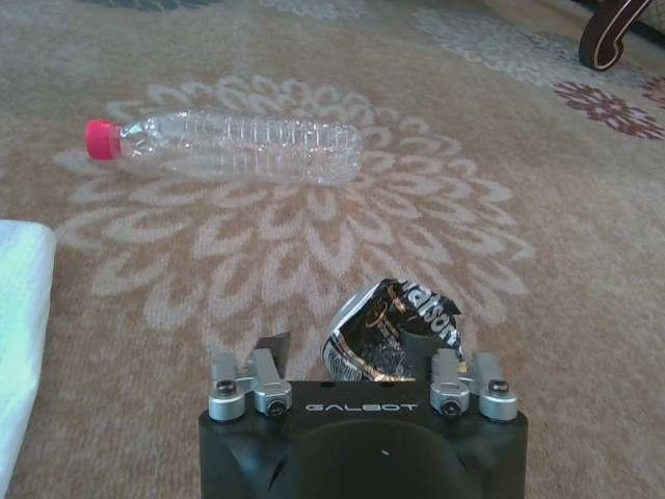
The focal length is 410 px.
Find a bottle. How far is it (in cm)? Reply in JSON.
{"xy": [204, 145], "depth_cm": 35.2}
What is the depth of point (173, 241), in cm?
31.9
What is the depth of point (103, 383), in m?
0.234
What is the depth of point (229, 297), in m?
0.294
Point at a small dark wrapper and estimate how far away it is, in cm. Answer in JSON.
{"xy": [389, 330], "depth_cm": 24.4}
